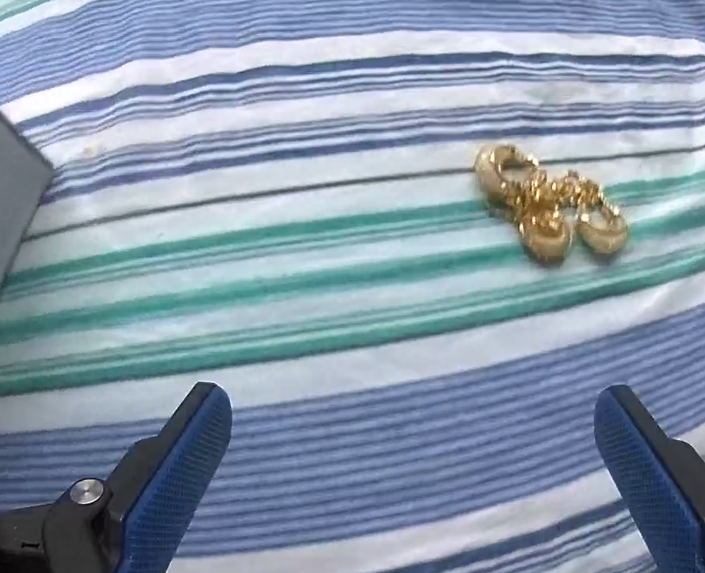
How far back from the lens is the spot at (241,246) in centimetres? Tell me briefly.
The depth is 17.9 cm.
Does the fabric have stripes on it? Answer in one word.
Yes
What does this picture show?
A small cluster of shiny gold-coloured objects lies on a white, blue and green striped cloth, with two blue-padded gripper fingers at the bottom and the corner of a grey object at the left edge.
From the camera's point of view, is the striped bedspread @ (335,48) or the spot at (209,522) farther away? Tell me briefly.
Farther: the striped bedspread @ (335,48)
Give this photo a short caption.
Gold trinkets on striped fabric
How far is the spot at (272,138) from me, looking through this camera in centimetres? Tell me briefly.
18.9 cm, roughly.
